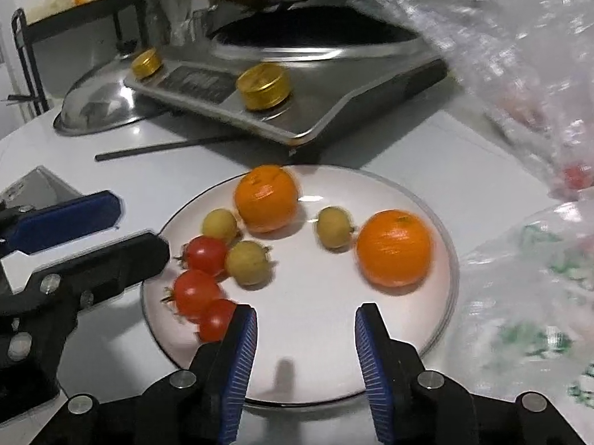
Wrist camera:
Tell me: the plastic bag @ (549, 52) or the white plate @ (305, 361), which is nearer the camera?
white plate
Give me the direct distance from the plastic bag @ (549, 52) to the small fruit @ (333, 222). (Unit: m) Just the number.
0.257
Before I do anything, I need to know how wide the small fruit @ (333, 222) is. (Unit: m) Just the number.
0.022
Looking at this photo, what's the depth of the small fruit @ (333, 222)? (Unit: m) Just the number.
0.215
